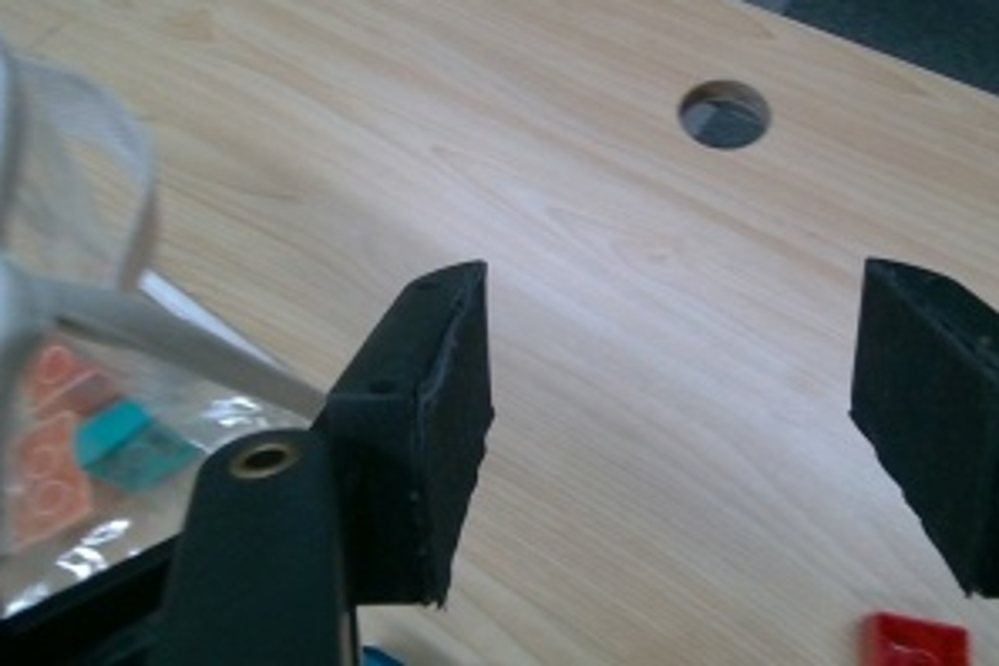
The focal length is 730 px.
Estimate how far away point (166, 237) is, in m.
0.366
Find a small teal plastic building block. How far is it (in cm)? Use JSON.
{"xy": [132, 452], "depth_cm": 28.9}
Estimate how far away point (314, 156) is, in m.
0.388
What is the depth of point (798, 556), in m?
0.282
